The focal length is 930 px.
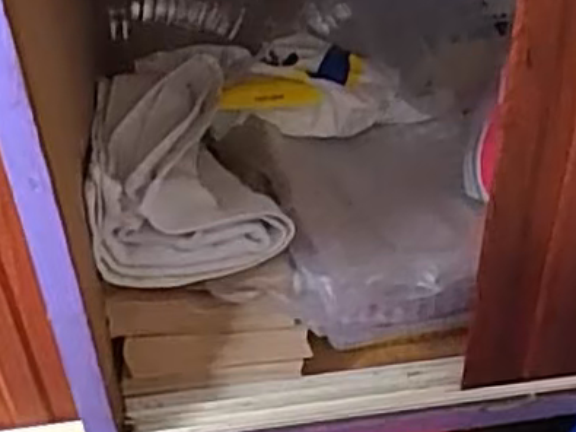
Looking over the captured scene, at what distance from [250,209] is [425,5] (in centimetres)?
33.4

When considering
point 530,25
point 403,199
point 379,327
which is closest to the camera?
point 530,25

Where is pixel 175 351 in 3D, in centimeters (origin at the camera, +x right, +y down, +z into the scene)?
(-7.0, 8.4, 58.6)

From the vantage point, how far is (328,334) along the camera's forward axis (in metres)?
0.58

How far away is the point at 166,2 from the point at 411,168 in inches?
8.94

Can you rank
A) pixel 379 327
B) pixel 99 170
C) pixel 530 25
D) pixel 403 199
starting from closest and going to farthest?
pixel 530 25
pixel 99 170
pixel 379 327
pixel 403 199

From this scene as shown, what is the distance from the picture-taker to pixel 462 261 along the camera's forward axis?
57.8 centimetres

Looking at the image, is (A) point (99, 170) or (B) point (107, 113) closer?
(A) point (99, 170)

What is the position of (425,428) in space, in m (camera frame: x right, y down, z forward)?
(0.090, 0.140, 0.613)

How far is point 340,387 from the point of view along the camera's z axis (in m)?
0.61

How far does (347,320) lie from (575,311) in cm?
14.1

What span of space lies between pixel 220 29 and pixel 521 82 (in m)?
0.32

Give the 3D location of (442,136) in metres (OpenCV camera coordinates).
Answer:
(0.122, -0.063, 0.731)

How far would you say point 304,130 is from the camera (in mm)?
680

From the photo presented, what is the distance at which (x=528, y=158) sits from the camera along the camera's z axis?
0.49m

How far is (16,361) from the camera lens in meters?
0.56

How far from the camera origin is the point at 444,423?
61.1 centimetres

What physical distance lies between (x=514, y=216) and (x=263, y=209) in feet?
0.48

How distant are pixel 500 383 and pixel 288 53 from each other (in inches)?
10.85

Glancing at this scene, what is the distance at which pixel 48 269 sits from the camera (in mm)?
465

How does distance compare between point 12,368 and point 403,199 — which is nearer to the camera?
point 12,368

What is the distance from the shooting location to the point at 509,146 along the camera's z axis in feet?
1.58
